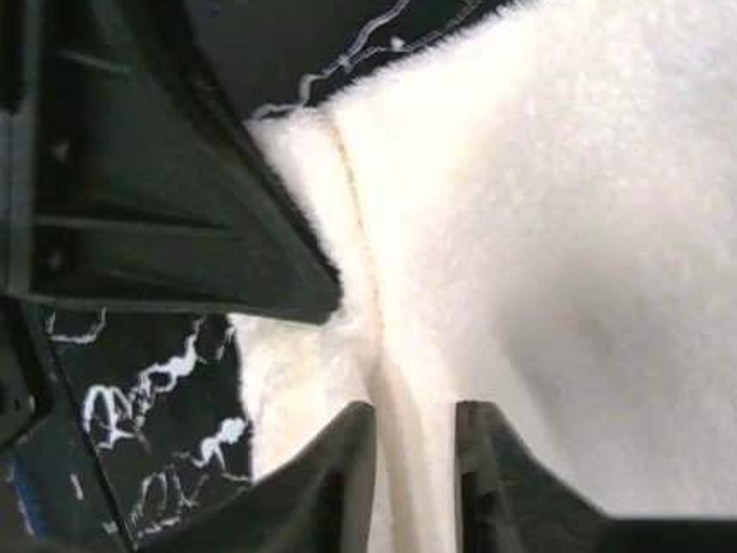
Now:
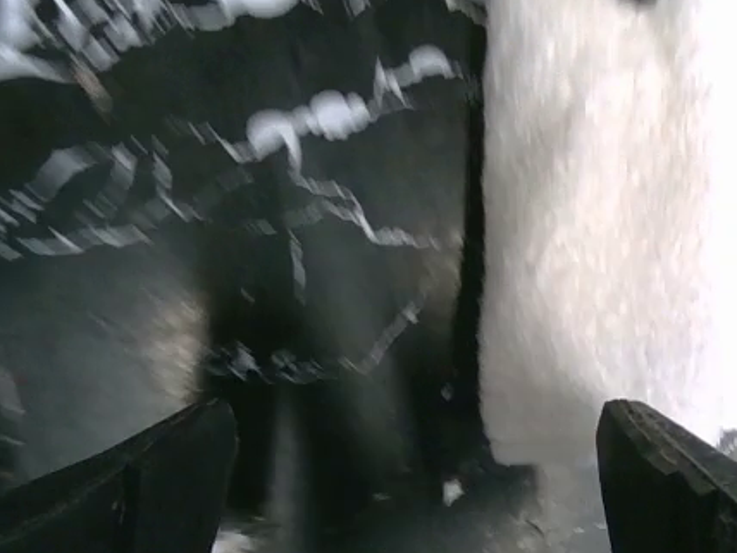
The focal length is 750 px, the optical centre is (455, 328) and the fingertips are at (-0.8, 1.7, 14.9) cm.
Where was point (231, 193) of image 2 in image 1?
[202, 487]
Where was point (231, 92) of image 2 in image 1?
[188, 429]
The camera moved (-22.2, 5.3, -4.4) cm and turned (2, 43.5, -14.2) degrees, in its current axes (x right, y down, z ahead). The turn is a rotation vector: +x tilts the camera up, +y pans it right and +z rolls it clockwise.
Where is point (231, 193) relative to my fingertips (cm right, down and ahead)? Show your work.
Match in image 1: (202, 487)
Lens distortion: small
Corrected for the turn = (202, 487) rotated by (-2, -43.5, 14.2) degrees = (-1077, 437)
Shift in x = -1077 - 231 = -1308 px
Pixels from centre = -1077 - 455 = -1532 px
Depth = (focal length · move right - pixels from centre · move ahead) / shift = (750 · (-22.2) - (-1532) · (-4.4)) / (-1308) = (-16650 - 6740.8) / (-1308) = -23390.8 / (-1308) = 17.9 cm
Right of the camera = (x - centre x) · depth / focal length = (231 - 455) · 17.9 / 750 = -5.3 cm
Down from the camera = (y - centre y) · depth / focal length = (193 - 328) · 17.9 / 750 = -3.2 cm
Offset = (right, down, depth) - fingertips = (-5.3, -3.2, 17.9) - (-0.8, 1.7, 14.9) = (-4.5, -4.9, 3.0) cm
Is that point where the fingertips would close? no
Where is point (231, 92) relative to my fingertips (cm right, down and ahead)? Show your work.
Match in image 1: (188, 429)
Lens distortion: small
Corrected for the turn = (188, 429) rotated by (-2, -43.5, 14.2) degrees = (-1083, 311)
Shift in x = -1083 - 231 = -1314 px
Pixels from centre = -1083 - 455 = -1538 px
Depth = (focal length · move right - pixels from centre · move ahead) / shift = (750 · (-22.2) - (-1538) · (-4.4)) / (-1314) = (-16650 - 6767.2) / (-1314) = -23417.2 / (-1314) = 17.8 cm
Right of the camera = (x - centre x) · depth / focal length = (231 - 455) · 17.8 / 750 = -5.3 cm
Down from the camera = (y - centre y) · depth / focal length = (92 - 328) · 17.8 / 750 = -5.6 cm
Offset = (right, down, depth) - fingertips = (-5.3, -5.6, 17.8) - (-0.8, 1.7, 14.9) = (-4.5, -7.3, 2.9) cm
Is that point where the fingertips would close? no
